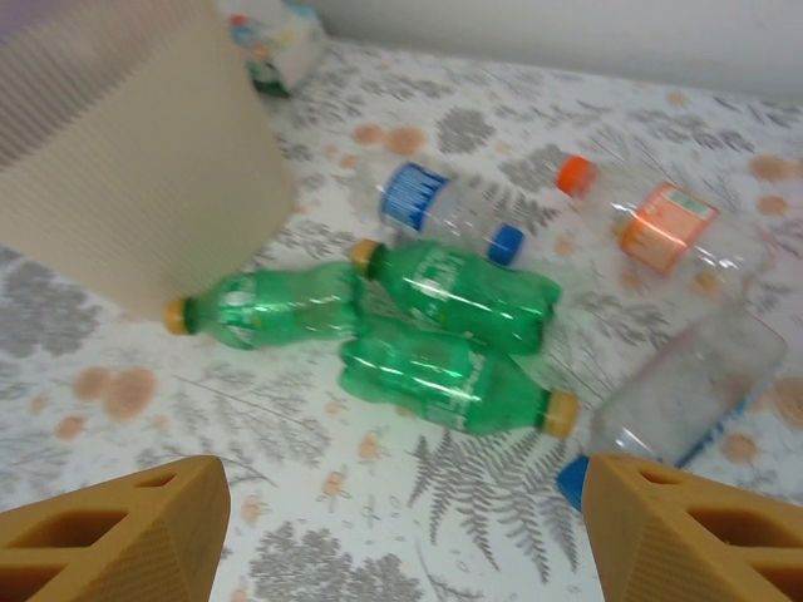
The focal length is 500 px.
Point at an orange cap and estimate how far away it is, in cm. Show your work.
Pixel: (579, 172)
Edge pixels: (565, 192), (587, 159)
Span in the image = √((587 - 565)² + (192 - 159)²) = 40 px
Real span ≈ 3.0 cm
Distance from the camera = focal length × real span / span in the image = 500 × 3.0 / 40 = 37.5 cm
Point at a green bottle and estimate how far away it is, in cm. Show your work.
Pixel: (439, 375)
Edge pixels: (342, 345), (575, 420)
Span in the image = √((575 - 342)² + (420 - 345)²) = 245 px
Real span ≈ 15.9 cm
Distance from the camera = focal length × real span / span in the image = 500 × 15.9 / 245 = 32.4 cm
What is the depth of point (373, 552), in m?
0.329
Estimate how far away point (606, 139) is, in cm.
45.1
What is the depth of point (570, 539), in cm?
31.2
